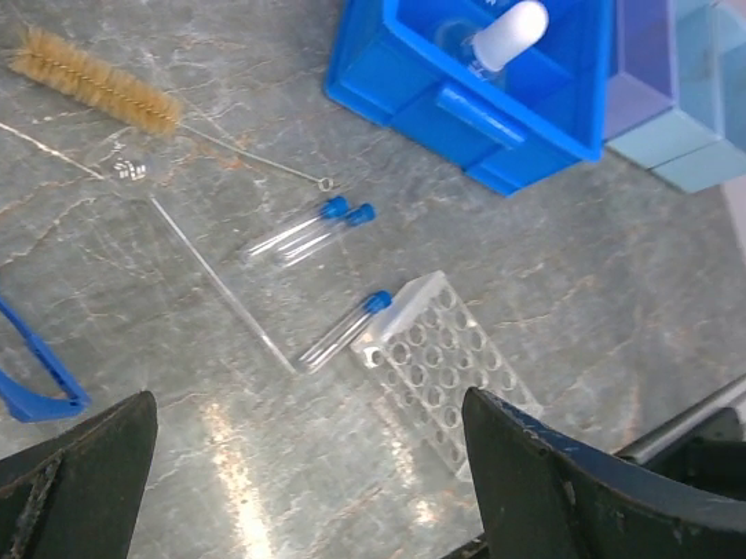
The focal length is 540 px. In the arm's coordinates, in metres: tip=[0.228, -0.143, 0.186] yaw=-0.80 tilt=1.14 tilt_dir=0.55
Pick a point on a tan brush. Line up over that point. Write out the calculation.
Tan brush: at (46, 58)
Where the gripper would land: (173, 424)
Error right in the image ≈ -0.084 m
Error up in the image ≈ 0.189 m
Image right, in the arm's axes = (cos(yaw), sin(yaw)) = (cos(-0.80), sin(-0.80)) = (0.697, -0.717)
Image up, in the arm's axes = (-sin(yaw), cos(yaw)) = (0.717, 0.697)
Move = error right × image right + error up × image up = -0.084 × (0.697, -0.717) + 0.189 × (0.717, 0.697) = (0.077, 0.192) m
Target = tip + move = (0.228, -0.143) + (0.077, 0.192) = (0.305, 0.049) m
Distance to move = √(0.077² + 0.192²) = 0.207 m
Lined up before moving (within 0.02 m)? 0.207 ≥ 0.02, so no
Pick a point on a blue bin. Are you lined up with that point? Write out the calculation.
Blue bin: at (516, 134)
Where the gripper would land: (173, 424)
Error right in the image ≈ 0.210 m
Error up in the image ≈ 0.199 m
Image right, in the arm's axes = (cos(yaw), sin(yaw)) = (cos(-0.80), sin(-0.80)) = (0.697, -0.717)
Image up, in the arm's axes = (-sin(yaw), cos(yaw)) = (0.717, 0.697)
Move = error right × image right + error up × image up = 0.210 × (0.697, -0.717) + 0.199 × (0.717, 0.697) = (0.289, -0.012) m
Target = tip + move = (0.228, -0.143) + (0.289, -0.012) = (0.517, -0.155) m
Distance to move = √(0.289² + (-0.012)²) = 0.289 m
Lined up (within 0.02 m)? 0.289 ≥ 0.02, so no
